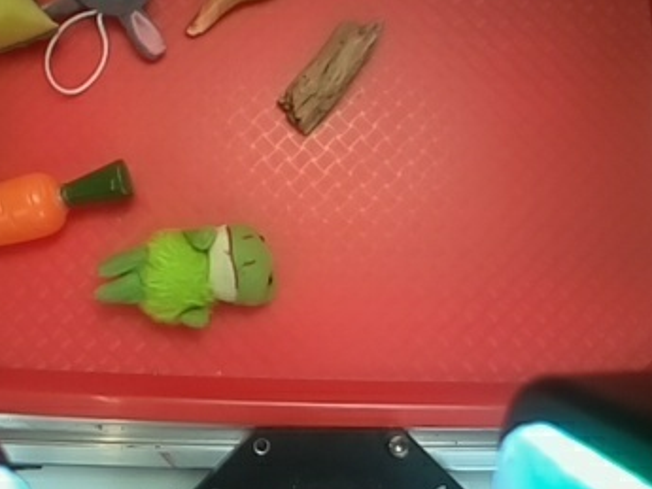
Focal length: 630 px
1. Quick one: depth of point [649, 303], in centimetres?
32.6 centimetres
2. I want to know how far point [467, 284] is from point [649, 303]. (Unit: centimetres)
9.6 centimetres
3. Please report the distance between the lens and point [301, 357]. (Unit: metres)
0.305 metres
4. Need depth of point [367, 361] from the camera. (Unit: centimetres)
30.9 centimetres
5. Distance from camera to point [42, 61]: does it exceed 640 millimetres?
no
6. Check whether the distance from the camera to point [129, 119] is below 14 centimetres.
no
